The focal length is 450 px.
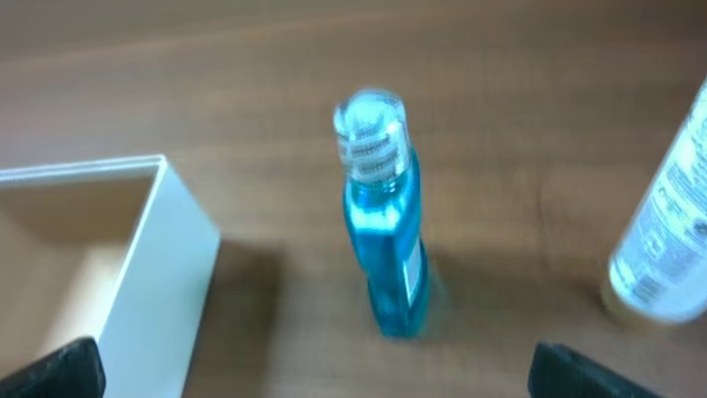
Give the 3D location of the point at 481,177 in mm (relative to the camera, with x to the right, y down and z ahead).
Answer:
(106, -18, 378)

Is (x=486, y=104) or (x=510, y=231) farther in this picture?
(x=486, y=104)

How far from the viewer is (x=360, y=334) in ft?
1.033

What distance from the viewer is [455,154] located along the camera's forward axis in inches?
15.61

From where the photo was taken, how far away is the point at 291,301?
0.337 meters

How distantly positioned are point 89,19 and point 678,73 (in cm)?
70.9

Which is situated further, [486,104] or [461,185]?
[486,104]

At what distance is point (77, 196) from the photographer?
0.338m

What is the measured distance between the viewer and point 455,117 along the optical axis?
424 millimetres

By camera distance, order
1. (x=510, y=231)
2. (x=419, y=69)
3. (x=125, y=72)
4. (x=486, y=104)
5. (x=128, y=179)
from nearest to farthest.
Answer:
1. (x=128, y=179)
2. (x=510, y=231)
3. (x=486, y=104)
4. (x=419, y=69)
5. (x=125, y=72)

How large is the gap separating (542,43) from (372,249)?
0.357 metres

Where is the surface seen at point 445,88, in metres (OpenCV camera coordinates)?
(0.091, -0.110, 0.449)

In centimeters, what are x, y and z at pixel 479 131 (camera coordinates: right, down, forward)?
(11.3, -6.1, 40.8)

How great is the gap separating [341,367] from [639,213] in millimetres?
203

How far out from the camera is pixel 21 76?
61.3 centimetres

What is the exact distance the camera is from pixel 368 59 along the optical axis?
1.631 ft

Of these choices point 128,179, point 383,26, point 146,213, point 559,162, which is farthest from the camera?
point 383,26

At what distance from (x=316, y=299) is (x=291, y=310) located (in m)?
0.020

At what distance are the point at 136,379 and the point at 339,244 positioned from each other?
172mm

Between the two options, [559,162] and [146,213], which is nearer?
[146,213]

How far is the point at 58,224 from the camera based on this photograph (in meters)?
0.374

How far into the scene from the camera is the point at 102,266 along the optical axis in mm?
383

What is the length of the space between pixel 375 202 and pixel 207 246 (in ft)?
0.655
